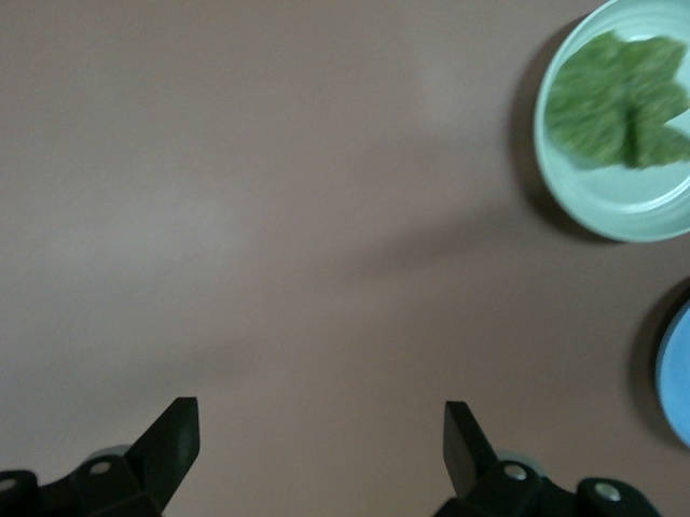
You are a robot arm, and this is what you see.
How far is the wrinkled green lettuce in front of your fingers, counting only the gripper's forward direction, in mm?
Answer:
183 millimeters more.
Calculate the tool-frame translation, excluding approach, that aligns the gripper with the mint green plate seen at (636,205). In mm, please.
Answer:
Just 260 millimeters right and 95 millimeters up.
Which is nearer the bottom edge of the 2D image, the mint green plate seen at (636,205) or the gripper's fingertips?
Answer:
The gripper's fingertips are nearer the bottom of the 2D image than the mint green plate seen at (636,205).
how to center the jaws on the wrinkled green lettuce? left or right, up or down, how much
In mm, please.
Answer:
That's 223 millimeters right and 179 millimeters up.
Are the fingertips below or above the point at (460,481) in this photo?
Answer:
The fingertips appear above the point at (460,481) in the photo.
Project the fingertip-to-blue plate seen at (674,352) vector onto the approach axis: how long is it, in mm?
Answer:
That'd be 211 millimeters.
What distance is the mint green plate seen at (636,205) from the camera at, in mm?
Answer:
About 360 millimeters from the camera.
